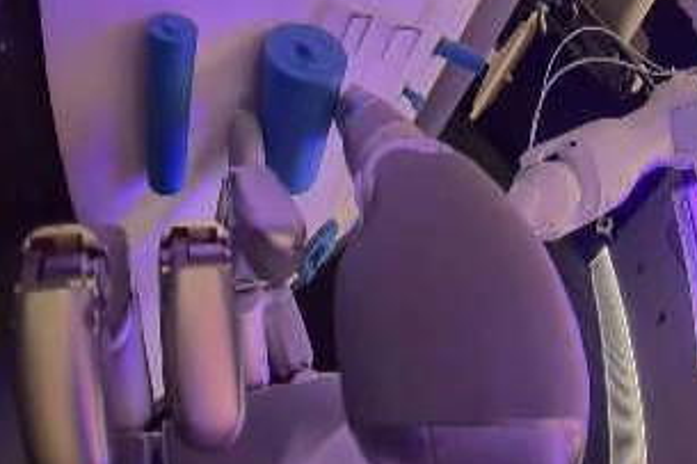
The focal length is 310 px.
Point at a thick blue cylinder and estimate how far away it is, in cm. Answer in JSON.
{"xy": [167, 40], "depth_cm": 7.0}
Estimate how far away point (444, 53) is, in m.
0.25
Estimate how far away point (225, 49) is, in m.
0.10
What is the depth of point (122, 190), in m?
0.10
